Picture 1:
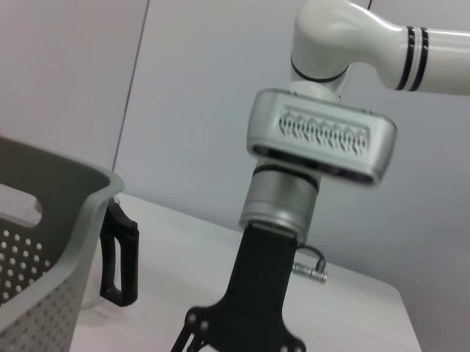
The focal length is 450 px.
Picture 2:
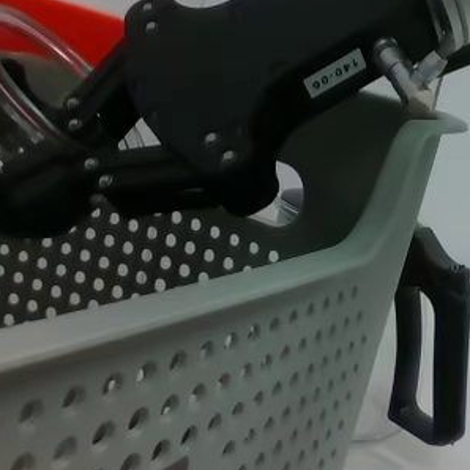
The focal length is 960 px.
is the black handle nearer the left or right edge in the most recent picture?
right
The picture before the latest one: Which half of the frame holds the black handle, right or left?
left
